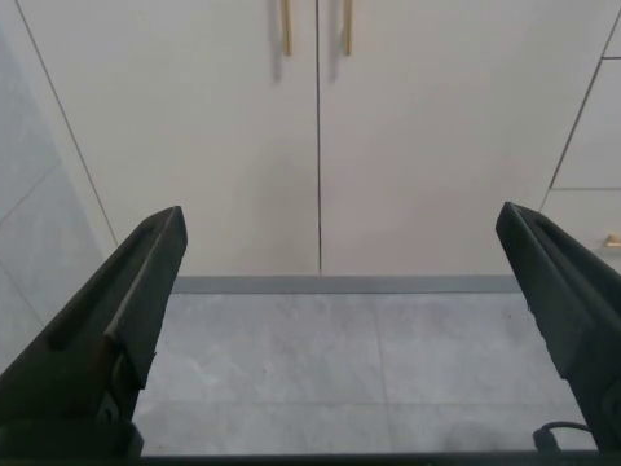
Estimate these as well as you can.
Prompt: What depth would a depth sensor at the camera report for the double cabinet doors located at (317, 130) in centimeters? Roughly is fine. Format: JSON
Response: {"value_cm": 68}

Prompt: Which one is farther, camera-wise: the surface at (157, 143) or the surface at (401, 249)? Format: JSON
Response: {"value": "surface at (401, 249)"}

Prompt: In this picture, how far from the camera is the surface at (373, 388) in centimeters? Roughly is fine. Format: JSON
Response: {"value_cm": 81}

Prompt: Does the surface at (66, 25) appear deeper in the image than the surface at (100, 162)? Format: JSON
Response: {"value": false}

